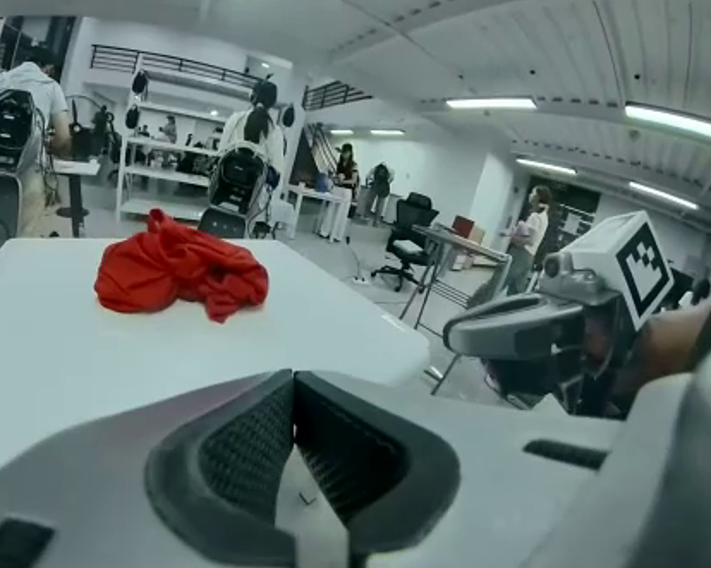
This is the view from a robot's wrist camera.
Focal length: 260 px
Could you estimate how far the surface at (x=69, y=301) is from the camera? I'd estimate 25.4 cm.
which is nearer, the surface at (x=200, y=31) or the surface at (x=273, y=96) That would be the surface at (x=273, y=96).
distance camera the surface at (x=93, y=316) 26.1 cm, roughly.
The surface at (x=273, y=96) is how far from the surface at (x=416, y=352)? Roughly 158.6 cm in a straight line.
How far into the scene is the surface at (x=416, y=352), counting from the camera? I'd estimate 51.8 cm.
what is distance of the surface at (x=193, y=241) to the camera Somewhere near 36.3 cm.
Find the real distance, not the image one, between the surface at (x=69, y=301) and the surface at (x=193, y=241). ~23.4 cm
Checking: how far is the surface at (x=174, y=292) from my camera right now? Its depth is about 34.8 cm.
